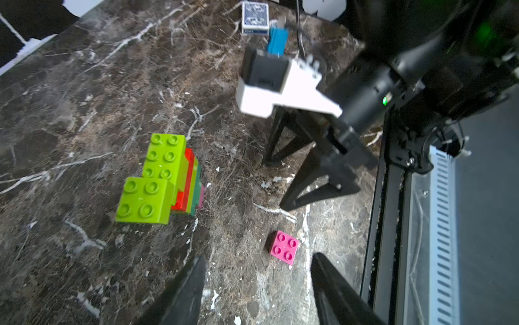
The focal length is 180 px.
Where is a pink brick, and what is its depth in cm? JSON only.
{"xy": [285, 244], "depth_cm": 24.9}
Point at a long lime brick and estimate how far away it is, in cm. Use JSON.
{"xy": [145, 203], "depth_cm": 13.5}
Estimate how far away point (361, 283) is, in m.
0.26
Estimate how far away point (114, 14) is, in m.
0.43
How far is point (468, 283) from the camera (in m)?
0.26
